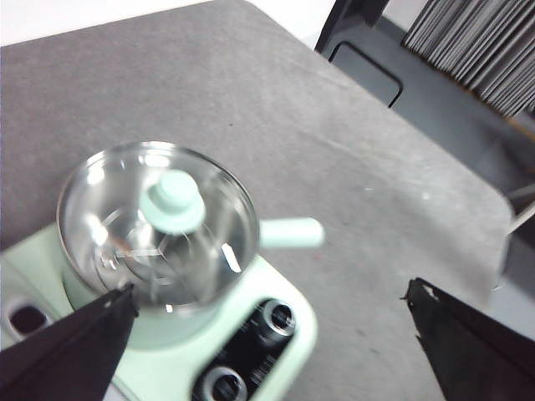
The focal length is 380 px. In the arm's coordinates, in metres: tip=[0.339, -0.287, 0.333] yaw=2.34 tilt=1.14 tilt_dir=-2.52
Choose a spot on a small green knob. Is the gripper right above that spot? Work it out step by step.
Small green knob: at (172, 200)
Spot straight below the gripper: below the picture
Error right in the picture ≈ -0.043 m
Error up in the picture ≈ 0.128 m
Picture right, in the arm's axes = (cos(yaw), sin(yaw)) = (cos(2.34), sin(2.34)) = (-0.696, 0.718)
Picture up, in the arm's axes = (-sin(yaw), cos(yaw)) = (-0.718, -0.696)
Move = error right × picture right + error up × picture up = -0.043 × (-0.696, 0.718) + 0.128 × (-0.718, -0.696) = (-0.062, -0.120) m
Goal = tip + move = (0.339, -0.287) + (-0.062, -0.120) = (0.277, -0.407) m
Length of the move = √((-0.062)² + (-0.120)²) = 0.135 m
Lined up (within 0.02 m)? 0.135 ≥ 0.02, so no
